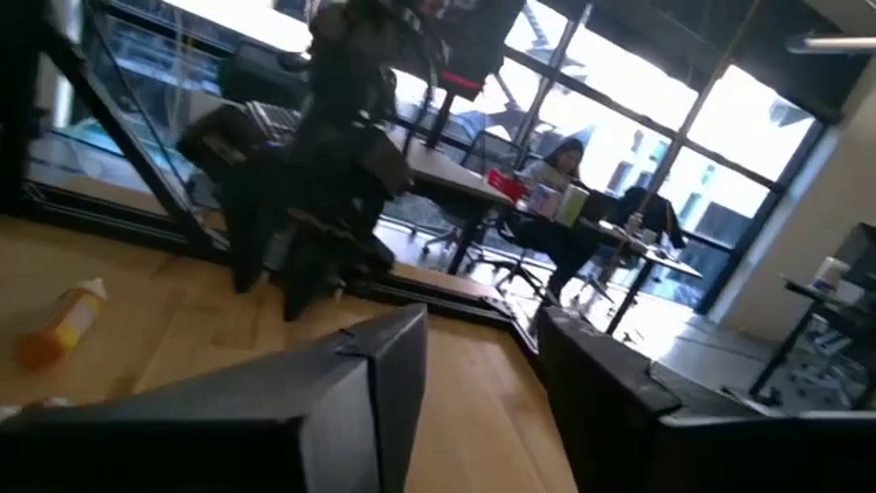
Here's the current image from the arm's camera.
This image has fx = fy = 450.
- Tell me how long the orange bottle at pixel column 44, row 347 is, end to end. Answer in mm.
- 98 mm
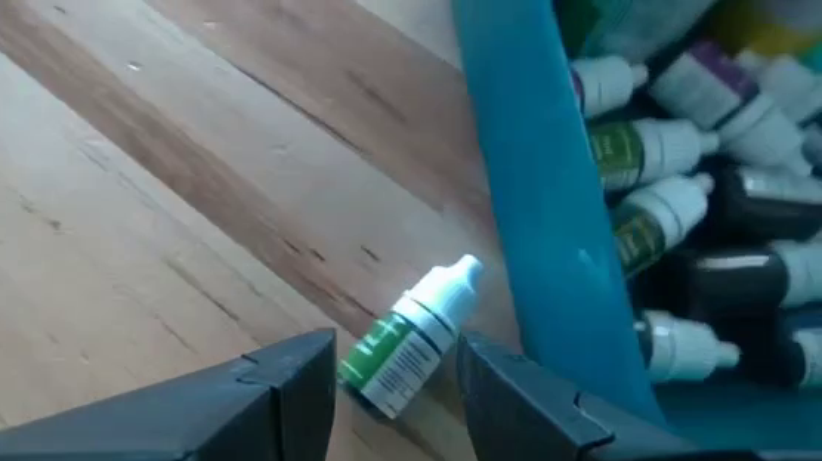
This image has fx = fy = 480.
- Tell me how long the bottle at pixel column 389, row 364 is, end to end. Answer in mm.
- 48 mm
